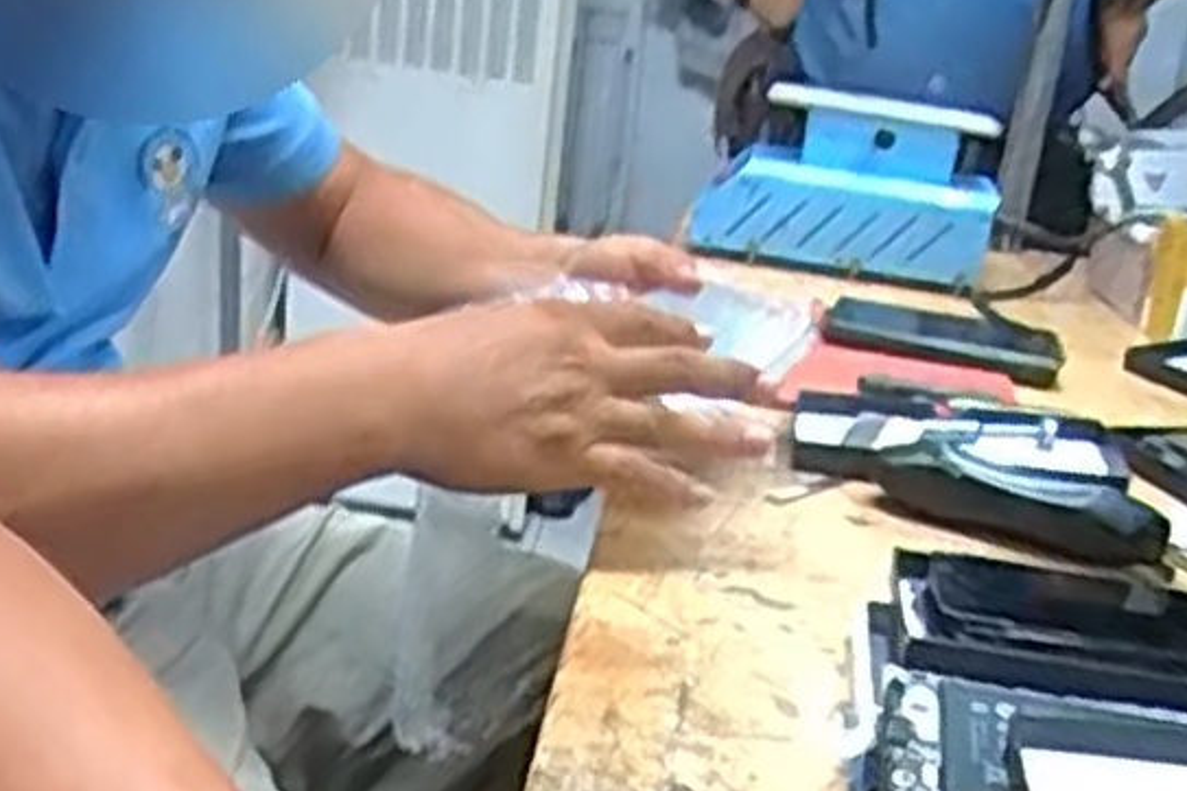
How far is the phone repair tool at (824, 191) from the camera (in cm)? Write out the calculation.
Edges: (699, 195), (991, 244)
Actual span across the line of sight: about 25.1 cm
Apparent span = sqrt((991 - 699)^2 + (244 - 195)^2) = 296 px
Focal length: about 1520 px
Depth = focal length * actual span / apparent span = 1520 * 25.1 / 296 = 128.9 cm
